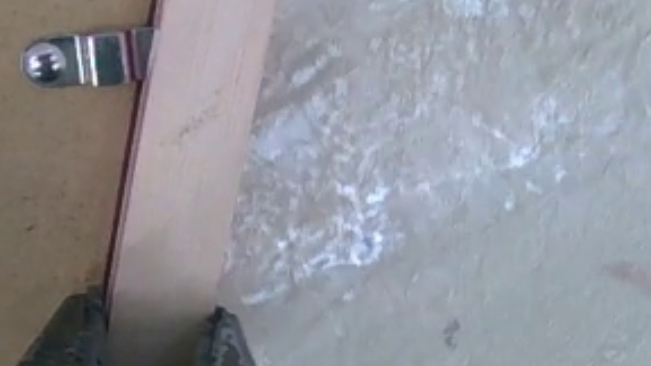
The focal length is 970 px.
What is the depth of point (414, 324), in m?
0.170
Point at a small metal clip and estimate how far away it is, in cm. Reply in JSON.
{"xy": [91, 59], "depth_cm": 14.8}
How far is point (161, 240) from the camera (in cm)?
15.4
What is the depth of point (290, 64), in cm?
15.6
